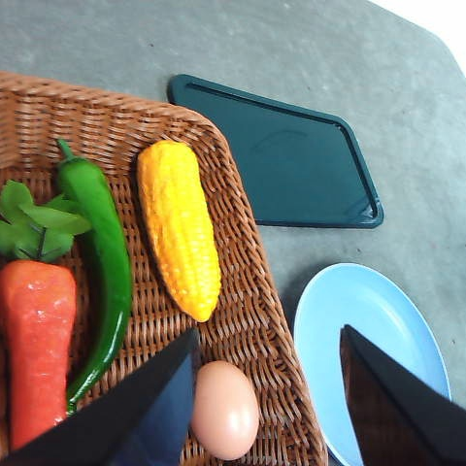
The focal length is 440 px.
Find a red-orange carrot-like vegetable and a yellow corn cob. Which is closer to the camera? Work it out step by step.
Red-orange carrot-like vegetable: at (36, 340), depth ≈ 23.2 cm
Yellow corn cob: at (181, 228), depth ≈ 30.7 cm
Compare the depths: 23.2 < 30.7
Closer to the camera: red-orange carrot-like vegetable
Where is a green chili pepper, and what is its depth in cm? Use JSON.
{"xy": [103, 263], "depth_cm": 27.9}
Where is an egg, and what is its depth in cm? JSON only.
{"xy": [225, 411], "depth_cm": 27.2}
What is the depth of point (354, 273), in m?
0.46
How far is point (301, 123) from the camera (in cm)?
55.3
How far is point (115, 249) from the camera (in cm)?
28.3
